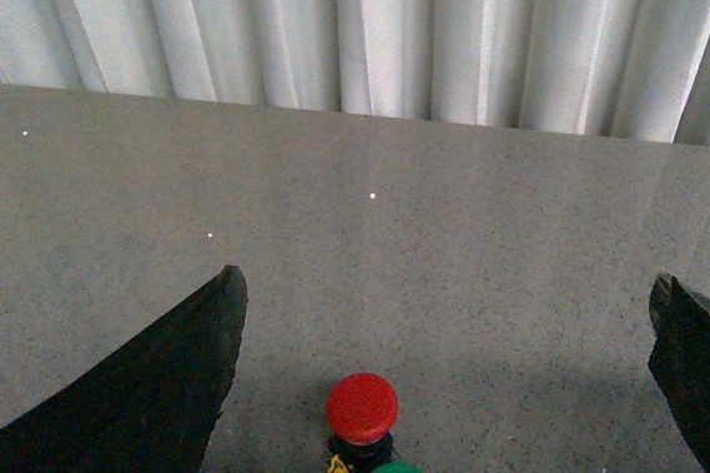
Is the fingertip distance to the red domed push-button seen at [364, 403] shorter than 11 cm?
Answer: No
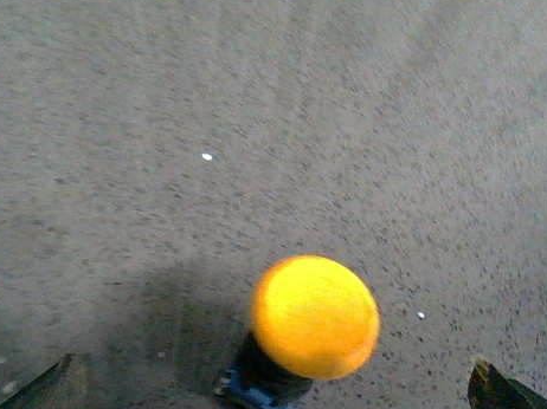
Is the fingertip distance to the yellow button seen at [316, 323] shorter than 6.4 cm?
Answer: Yes
